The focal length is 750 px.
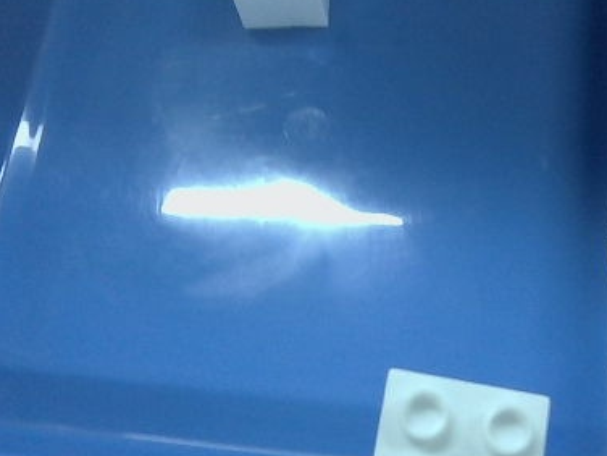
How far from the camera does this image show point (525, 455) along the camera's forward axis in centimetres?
13.5

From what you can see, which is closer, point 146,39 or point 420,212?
point 420,212

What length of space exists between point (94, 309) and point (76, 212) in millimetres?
37

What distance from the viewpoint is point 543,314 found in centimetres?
23.4

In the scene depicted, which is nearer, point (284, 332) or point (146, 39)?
point (284, 332)

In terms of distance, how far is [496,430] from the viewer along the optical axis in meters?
0.137

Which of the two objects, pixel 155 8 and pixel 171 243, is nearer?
pixel 171 243

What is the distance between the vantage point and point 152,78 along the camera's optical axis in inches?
11.58

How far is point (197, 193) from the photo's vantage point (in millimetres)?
272

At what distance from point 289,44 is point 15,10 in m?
0.104

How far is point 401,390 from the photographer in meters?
0.144

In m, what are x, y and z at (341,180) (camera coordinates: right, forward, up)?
(0.013, 0.264, 0.017)

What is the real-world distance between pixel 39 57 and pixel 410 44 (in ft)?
0.466

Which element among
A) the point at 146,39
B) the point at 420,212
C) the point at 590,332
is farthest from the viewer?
the point at 146,39

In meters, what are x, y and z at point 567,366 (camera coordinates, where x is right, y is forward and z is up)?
(0.083, 0.226, -0.043)

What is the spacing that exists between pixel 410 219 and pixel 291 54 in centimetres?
8.1

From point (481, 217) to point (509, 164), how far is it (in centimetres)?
2.2

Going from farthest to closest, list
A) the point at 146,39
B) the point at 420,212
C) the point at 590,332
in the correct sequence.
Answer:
the point at 146,39, the point at 420,212, the point at 590,332

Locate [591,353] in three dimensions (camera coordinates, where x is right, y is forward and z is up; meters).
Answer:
(0.090, 0.226, -0.039)

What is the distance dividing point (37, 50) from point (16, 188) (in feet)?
0.188

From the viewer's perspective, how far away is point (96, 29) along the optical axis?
307 millimetres

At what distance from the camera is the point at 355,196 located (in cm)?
26.1

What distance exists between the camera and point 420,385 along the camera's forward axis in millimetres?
143
